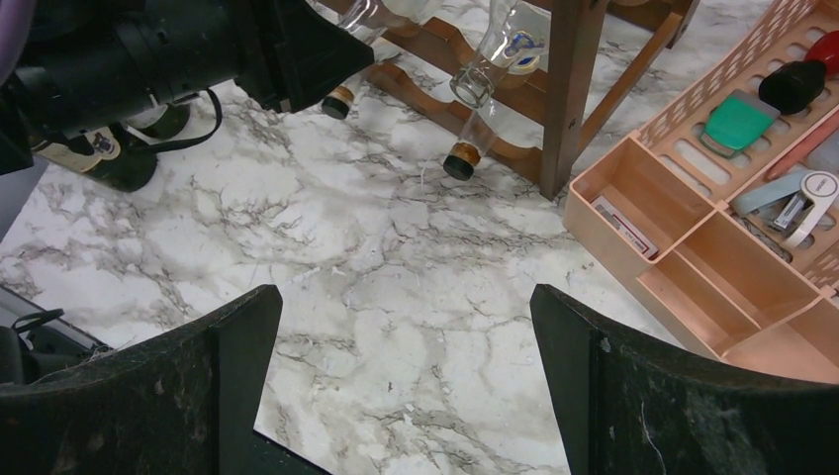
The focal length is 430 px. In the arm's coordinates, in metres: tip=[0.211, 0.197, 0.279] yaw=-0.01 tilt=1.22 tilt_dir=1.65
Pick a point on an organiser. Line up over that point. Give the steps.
Organiser: at (717, 269)
Spot straight below the gripper: (486, 354)
Error right in the picture ≈ 0.195 m
Error up in the picture ≈ 0.060 m
Picture right, in the arm's axes = (cos(yaw), sin(yaw)) = (cos(-0.01), sin(-0.01)) = (1.000, -0.010)
Picture up, in the arm's axes = (-sin(yaw), cos(yaw)) = (0.010, 1.000)
Move = error right * picture right + error up * picture up = 0.195 * (1.000, -0.010) + 0.060 * (0.010, 1.000) = (0.196, 0.058) m
Target = tip + move = (0.211, 0.197) + (0.196, 0.058) = (0.407, 0.255) m
Distance to move = sqrt(0.196^2 + 0.058^2) = 0.204 m
Lined up before the move (within 0.02 m)? 0.204 >= 0.02, so no
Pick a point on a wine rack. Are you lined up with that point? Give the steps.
Wine rack: at (549, 99)
Spot straight below the gripper: (486, 354)
Error right in the picture ≈ 0.065 m
Error up in the picture ≈ 0.142 m
Picture right, in the arm's axes = (cos(yaw), sin(yaw)) = (cos(-0.01), sin(-0.01)) = (1.000, -0.010)
Picture up, in the arm's axes = (-sin(yaw), cos(yaw)) = (0.010, 1.000)
Move = error right * picture right + error up * picture up = 0.065 * (1.000, -0.010) + 0.142 * (0.010, 1.000) = (0.066, 0.141) m
Target = tip + move = (0.211, 0.197) + (0.066, 0.141) = (0.277, 0.338) m
Distance to move = sqrt(0.066^2 + 0.141^2) = 0.156 m
Lined up (within 0.02 m)? 0.156 >= 0.02, so no
